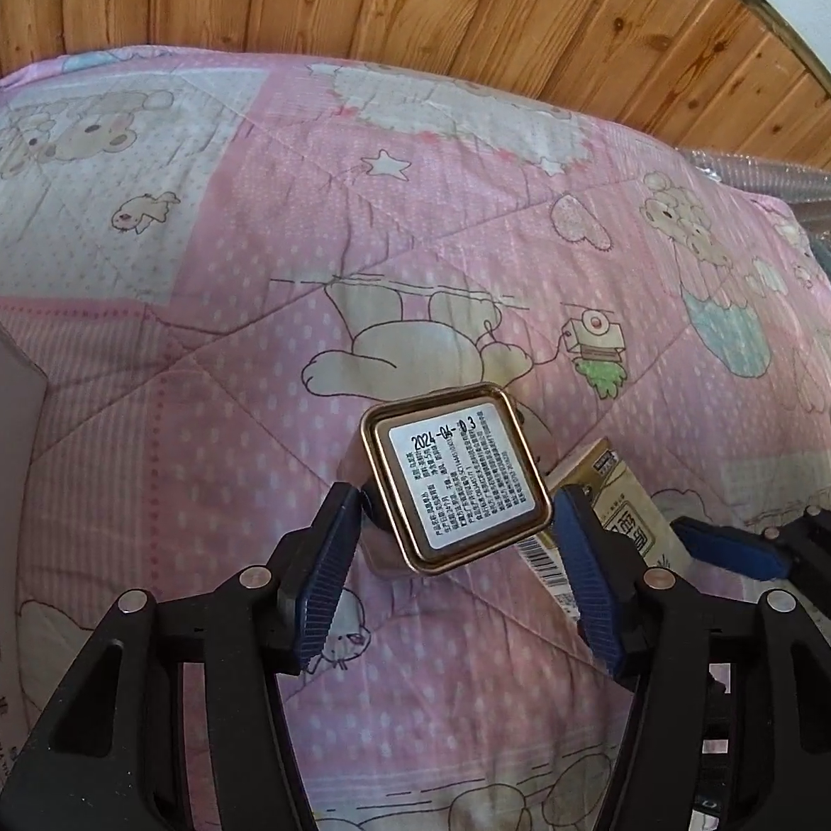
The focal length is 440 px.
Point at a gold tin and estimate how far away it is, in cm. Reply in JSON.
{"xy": [460, 486], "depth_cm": 11.3}
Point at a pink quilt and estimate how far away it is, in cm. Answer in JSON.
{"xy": [228, 253], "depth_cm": 17.3}
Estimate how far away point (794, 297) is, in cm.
37.6
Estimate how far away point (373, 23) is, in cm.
26.4
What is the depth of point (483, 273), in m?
0.217
